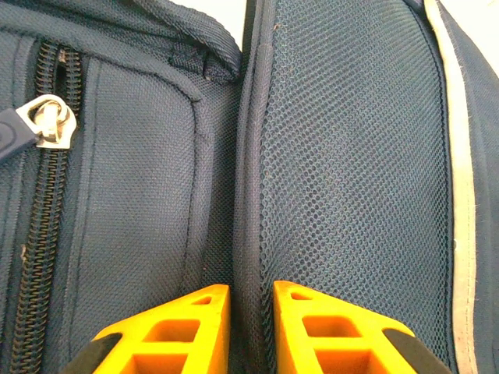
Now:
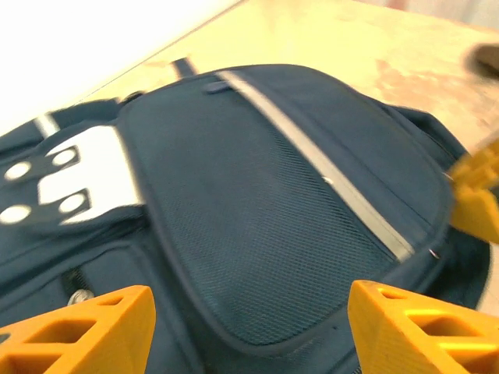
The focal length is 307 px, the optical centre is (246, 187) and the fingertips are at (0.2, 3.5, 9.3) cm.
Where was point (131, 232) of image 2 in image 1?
[194, 70]
